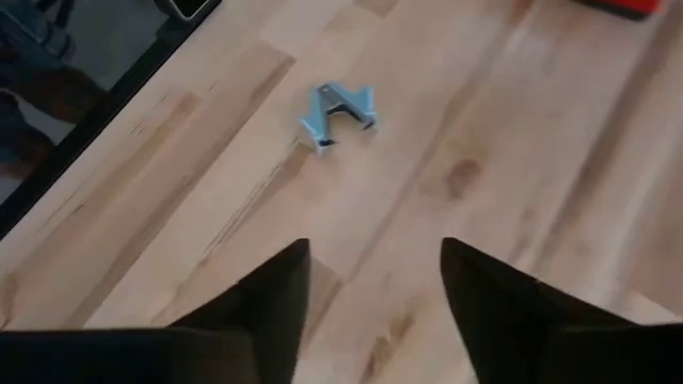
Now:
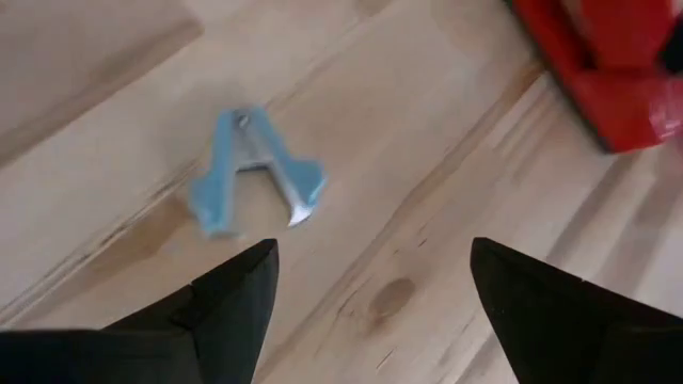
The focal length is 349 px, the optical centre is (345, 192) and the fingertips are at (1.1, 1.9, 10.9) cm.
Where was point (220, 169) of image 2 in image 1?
[315, 112]
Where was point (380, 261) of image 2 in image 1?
[442, 152]
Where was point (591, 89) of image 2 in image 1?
out of view
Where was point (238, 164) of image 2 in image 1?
[326, 108]
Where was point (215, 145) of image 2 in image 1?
[310, 103]
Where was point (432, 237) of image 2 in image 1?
[481, 128]
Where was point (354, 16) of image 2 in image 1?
[377, 17]
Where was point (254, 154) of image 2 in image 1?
[333, 101]
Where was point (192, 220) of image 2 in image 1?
[312, 152]
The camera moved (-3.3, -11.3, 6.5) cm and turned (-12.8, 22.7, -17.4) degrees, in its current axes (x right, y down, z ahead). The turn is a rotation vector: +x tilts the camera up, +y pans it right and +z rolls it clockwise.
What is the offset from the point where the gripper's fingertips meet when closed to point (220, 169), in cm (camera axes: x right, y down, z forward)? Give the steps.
Match in image 1: (315, 112)
Lens distortion: small
Without the rotation = (315, 112) rotated by (12.8, -22.7, 17.4) degrees = (201, -21)
Disparity in y = -21 - 169 = -190 px
Pixels from centre = -21 - 192 = -213 px
Depth = (focal length × move down - pixels from centre × move ahead) / disparity = (349 × (-11.3) - (-213) × 6.5) / (-190) = (-3943.7 - (-1384.5)) / (-190) = -2559.2 / (-190) = 13.5 cm
Right of the camera = (x - centre x) × depth / focal length = (220 - 345) × 13.5 / 349 = -4.8 cm
Down from the camera = (y - centre y) × depth / focal length = (169 - 192) × 13.5 / 349 = -0.9 cm
From the fingertips = (right, down, depth) - fingertips = (-4.8, -0.9, 13.5) - (1.1, 1.9, 10.9) = (-5.9, -2.8, 2.6) cm
Would closing now pinch that exact spot? no
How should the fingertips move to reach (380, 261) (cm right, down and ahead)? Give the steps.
Match in image 1: (442, 152)
Lens distortion: small
Without the rotation = (442, 152) rotated by (12.8, -22.7, 17.4) degrees = (323, 83)
Disparity in y = 83 - 261 = -178 px
Pixels from centre = 83 - 192 = -109 px
Depth = (focal length × move down - pixels from centre × move ahead) / disparity = (349 × (-11.3) - (-109) × 6.5) / (-178) = (-3943.7 - (-708.5)) / (-178) = -3235.2 / (-178) = 18.2 cm
Right of the camera = (x - centre x) × depth / focal length = (380 - 345) × 18.2 / 349 = 1.8 cm
Down from the camera = (y - centre y) × depth / focal length = (261 - 192) × 18.2 / 349 = 3.6 cm
From the fingertips = (right, down, depth) - fingertips = (1.8, 3.6, 18.2) - (1.1, 1.9, 10.9) = (0.7, 1.7, 7.3) cm
Would closing now pinch that exact spot? no
